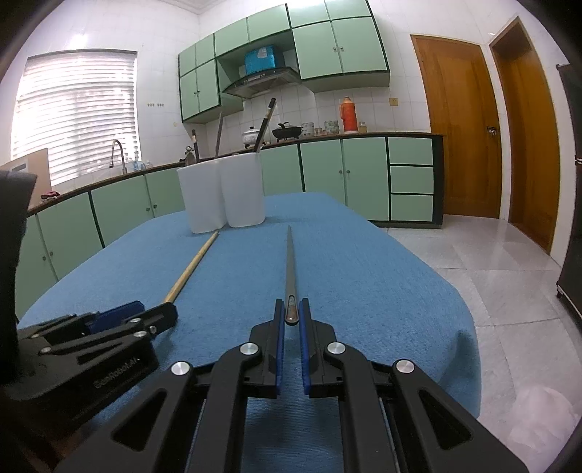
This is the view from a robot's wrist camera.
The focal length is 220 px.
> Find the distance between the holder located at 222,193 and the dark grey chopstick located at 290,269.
25.0 cm.
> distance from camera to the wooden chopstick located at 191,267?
23.0 cm.
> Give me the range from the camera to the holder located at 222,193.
36.4 cm.
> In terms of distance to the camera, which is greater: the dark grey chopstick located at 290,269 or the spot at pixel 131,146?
The spot at pixel 131,146.
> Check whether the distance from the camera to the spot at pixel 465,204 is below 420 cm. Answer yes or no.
Yes.
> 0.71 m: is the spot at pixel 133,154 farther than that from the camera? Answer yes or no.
Yes.
